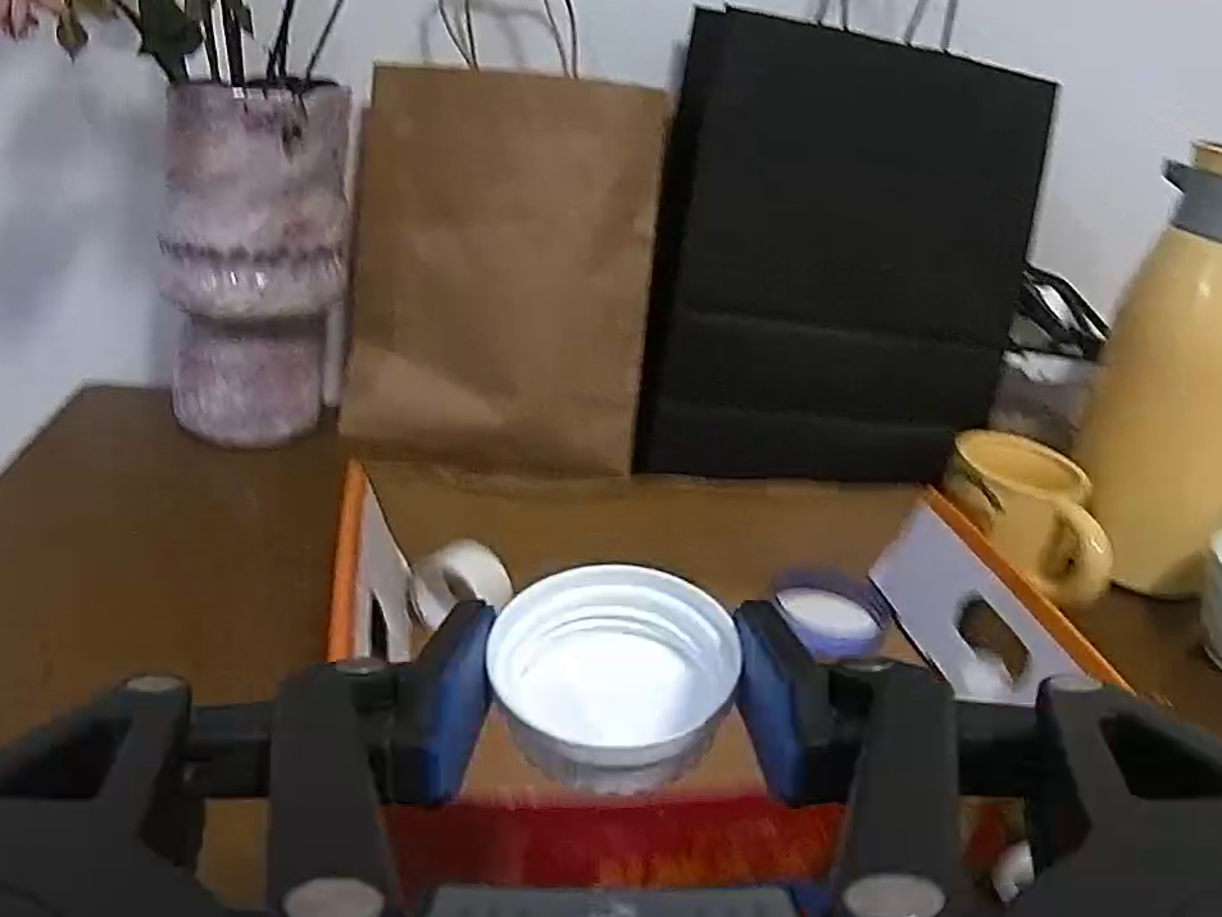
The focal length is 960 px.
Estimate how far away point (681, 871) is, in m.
0.312
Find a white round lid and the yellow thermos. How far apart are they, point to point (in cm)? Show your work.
White round lid: at (612, 673), depth ≈ 13.7 cm
Yellow thermos: at (1199, 378), depth ≈ 55.4 cm
Gap across the image ≈ 39.1 cm
Depth gap = 55.4 − 13.7 = 41.7 cm
Distance = √(gap across the image² + depth gap²) = √(39.1² + 41.7²) = 57.2 cm
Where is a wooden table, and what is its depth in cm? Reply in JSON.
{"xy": [85, 559], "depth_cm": 46.4}
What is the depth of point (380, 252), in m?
0.652
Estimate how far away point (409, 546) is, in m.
0.492
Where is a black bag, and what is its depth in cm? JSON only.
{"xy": [841, 264], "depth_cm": 62.7}
